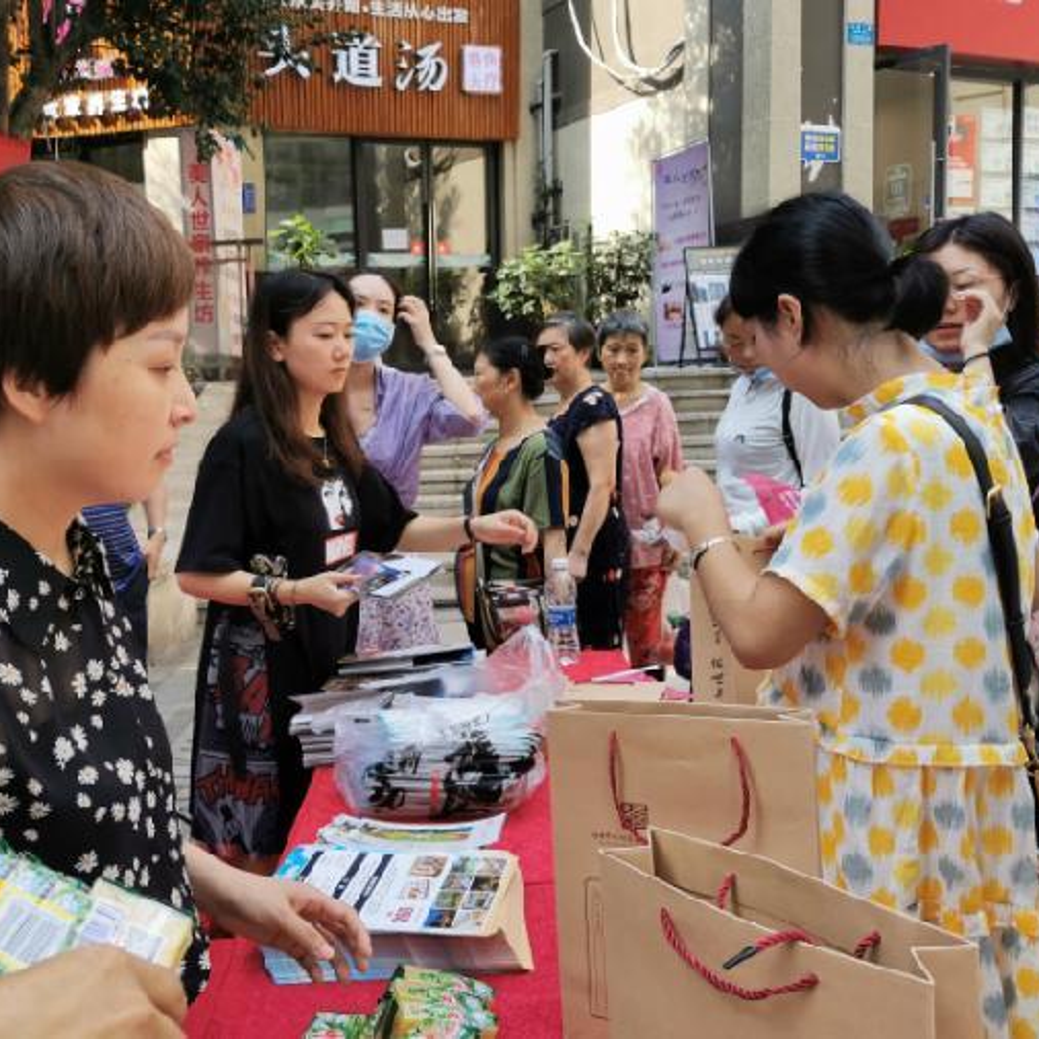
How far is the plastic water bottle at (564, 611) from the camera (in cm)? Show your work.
Edge pixels: (556, 557), (565, 665)
Real size ≈ 29.2 cm
Size in the image = √((565 - 556)² + (665 - 557)²) = 108 px
Focal length ≈ 1100 px
Depth = focal length · real size / size in the image = 1100 · 29.2 / 108 = 297.4 cm
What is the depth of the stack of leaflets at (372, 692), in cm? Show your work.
Edge pixels: (292, 736), (471, 646)
Real size ≈ 39.9 cm
Size in the image = √((471 - 292)² + (736 - 646)²) = 200 px
Depth = focal length · real size / size in the image = 1100 · 39.9 / 200 = 219.4 cm
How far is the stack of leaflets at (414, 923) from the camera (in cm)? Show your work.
Edge pixels: (262, 953), (529, 938)
Real size ≈ 35.4 cm
Size in the image = √((529 - 262)² + (953 - 938)²) = 267 px
Depth = focal length · real size / size in the image = 1100 · 35.4 / 267 = 145.8 cm
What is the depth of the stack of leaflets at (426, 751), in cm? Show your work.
Edge pixels: (333, 762), (544, 757)
Real size ≈ 36.0 cm
Size in the image = √((544 - 333)² + (762 - 757)²) = 211 px
Depth = focal length · real size / size in the image = 1100 · 36.0 / 211 = 187.7 cm
